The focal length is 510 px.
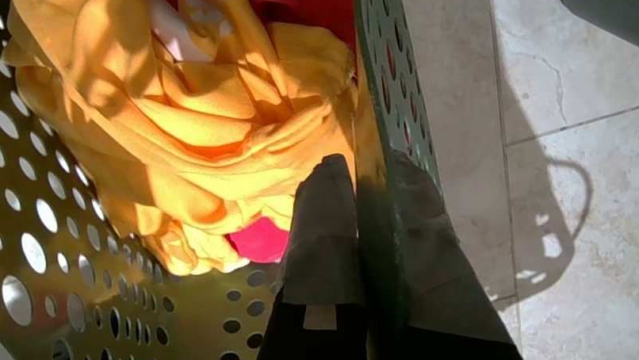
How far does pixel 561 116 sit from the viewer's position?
51.2 cm

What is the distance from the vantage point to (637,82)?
500 mm

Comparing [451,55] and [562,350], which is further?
[562,350]

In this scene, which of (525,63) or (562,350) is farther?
(562,350)

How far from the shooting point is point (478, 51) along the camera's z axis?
47.2cm

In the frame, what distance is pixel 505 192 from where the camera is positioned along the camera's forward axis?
549 millimetres

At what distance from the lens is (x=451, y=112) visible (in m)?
0.499

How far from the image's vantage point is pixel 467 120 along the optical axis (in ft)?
1.657

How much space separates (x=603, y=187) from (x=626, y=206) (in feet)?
0.146

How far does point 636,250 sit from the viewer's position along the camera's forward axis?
1.981 ft

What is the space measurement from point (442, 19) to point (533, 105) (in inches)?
5.15

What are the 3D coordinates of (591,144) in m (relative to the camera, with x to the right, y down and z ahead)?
(0.283, -0.037, 0.531)

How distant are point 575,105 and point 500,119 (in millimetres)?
76

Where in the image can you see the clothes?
(184, 116)

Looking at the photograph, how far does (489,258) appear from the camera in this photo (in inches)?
23.19

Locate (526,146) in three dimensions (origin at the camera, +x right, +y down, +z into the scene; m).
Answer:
(0.213, -0.035, 0.525)

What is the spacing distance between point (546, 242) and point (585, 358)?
224 mm
